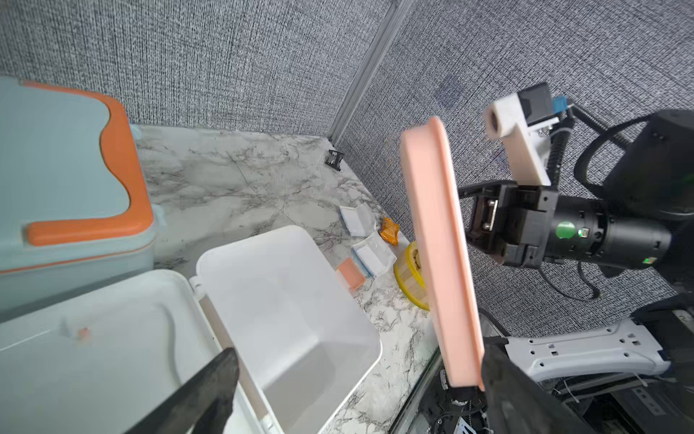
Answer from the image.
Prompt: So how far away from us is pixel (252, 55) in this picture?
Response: Depth: 577 mm.

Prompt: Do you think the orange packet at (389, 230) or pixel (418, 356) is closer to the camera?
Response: The closer one is pixel (418, 356).

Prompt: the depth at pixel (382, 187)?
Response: I'd say 875 mm.

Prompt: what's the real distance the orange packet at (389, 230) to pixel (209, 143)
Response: roughly 498 mm

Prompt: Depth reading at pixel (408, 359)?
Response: It's about 485 mm away.

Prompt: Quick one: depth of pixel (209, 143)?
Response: Depth: 553 mm.

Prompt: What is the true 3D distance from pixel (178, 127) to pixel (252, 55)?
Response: Looks like 233 mm.

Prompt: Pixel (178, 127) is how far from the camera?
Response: Maybe 531 mm.

